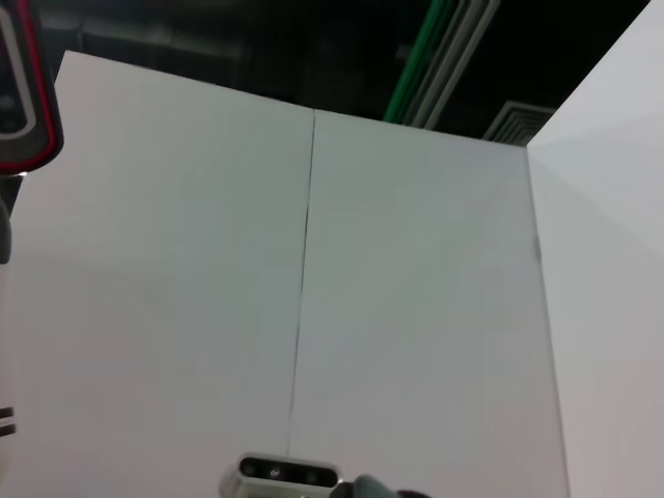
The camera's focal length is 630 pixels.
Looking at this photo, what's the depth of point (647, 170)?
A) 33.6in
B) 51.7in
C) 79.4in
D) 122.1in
A
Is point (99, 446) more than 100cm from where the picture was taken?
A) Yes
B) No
B
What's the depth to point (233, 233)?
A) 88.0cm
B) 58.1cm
A
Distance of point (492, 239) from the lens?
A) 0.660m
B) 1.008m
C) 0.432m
B
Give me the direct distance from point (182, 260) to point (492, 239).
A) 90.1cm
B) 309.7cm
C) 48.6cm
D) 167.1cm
C
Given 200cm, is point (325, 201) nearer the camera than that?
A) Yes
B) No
A
